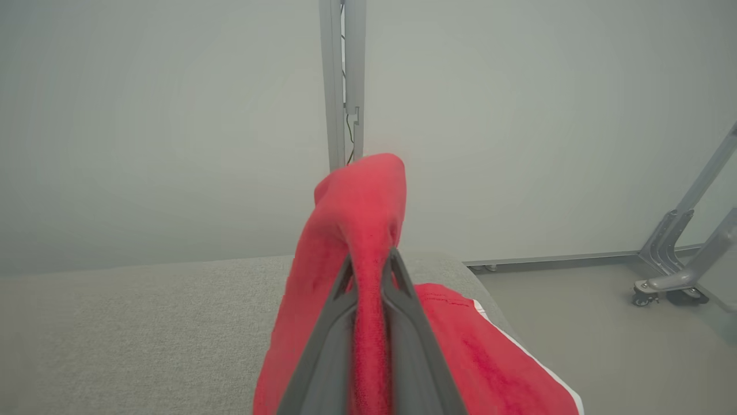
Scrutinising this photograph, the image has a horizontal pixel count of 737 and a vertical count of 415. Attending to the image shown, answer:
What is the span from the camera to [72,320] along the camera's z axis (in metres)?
0.31

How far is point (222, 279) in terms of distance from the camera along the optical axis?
0.37 meters

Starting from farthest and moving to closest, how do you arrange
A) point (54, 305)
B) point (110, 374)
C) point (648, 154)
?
1. point (648, 154)
2. point (54, 305)
3. point (110, 374)

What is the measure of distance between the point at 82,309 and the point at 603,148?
94.1 centimetres

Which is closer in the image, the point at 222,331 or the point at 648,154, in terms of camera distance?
the point at 222,331

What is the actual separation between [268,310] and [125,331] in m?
0.15

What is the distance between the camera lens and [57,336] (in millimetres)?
288

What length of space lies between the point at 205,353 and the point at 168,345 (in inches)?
1.69

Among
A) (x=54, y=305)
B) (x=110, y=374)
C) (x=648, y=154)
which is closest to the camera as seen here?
(x=110, y=374)

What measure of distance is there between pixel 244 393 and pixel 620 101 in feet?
2.63

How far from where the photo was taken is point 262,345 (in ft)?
0.93

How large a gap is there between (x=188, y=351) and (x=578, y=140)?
0.77m

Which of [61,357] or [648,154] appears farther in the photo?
[648,154]

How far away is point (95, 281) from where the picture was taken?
367mm

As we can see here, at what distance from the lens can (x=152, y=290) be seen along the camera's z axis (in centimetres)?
35.3

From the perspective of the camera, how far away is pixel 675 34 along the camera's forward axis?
1.594 ft

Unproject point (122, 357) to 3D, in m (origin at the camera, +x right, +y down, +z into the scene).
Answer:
(-0.238, 0.123, 0.268)

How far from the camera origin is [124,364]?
26.2cm

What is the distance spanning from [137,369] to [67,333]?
118mm

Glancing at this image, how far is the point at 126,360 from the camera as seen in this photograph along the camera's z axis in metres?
0.27

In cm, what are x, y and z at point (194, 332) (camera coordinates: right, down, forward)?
(-18.2, 10.7, 29.6)

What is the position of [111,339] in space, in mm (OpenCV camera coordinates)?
(-266, 112, 285)

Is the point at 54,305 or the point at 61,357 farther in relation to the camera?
the point at 54,305
